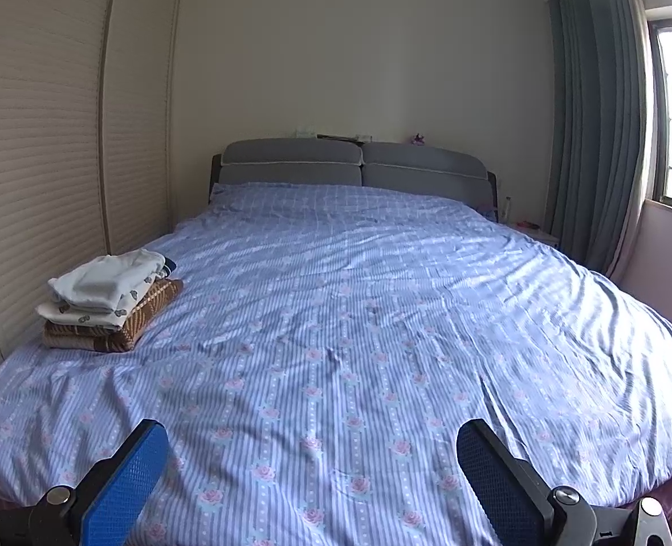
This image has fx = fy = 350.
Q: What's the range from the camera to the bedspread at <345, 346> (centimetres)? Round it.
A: 55 cm
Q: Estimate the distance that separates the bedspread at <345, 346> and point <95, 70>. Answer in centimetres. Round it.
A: 184 cm
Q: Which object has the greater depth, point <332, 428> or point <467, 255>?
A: point <467, 255>
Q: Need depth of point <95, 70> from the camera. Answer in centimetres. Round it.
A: 125 cm
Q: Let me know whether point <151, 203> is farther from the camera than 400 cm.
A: no
